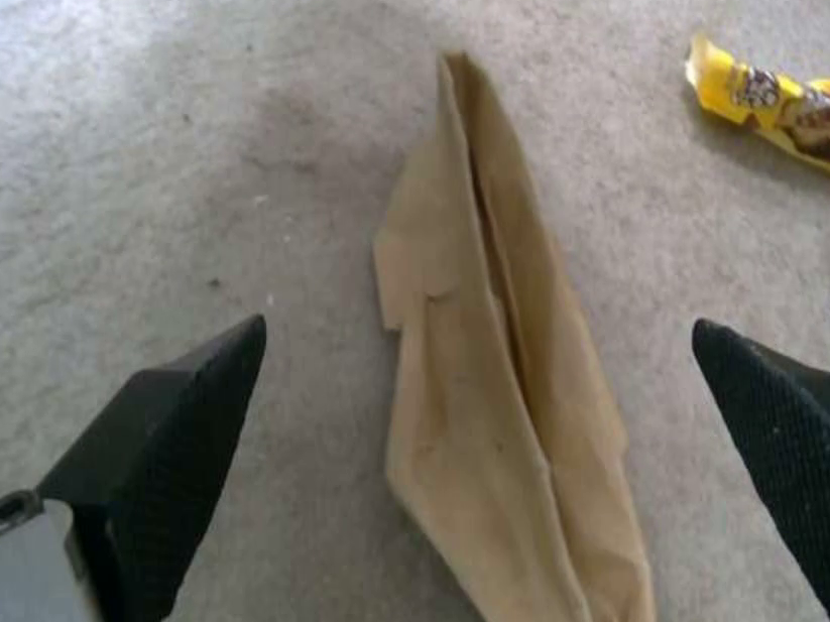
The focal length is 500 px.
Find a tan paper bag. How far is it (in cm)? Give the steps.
Position in the image: (507, 440)
Edges: (397, 376), (591, 342)
Apparent span = √((591 - 397)² + (376 - 342)²) = 197 px
True span ≈ 8.2 cm
Depth = focal length · true span / apparent span = 500 · 8.2 / 197 = 20.8 cm
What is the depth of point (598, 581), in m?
0.174
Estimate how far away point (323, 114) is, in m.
0.278
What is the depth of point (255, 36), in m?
0.298
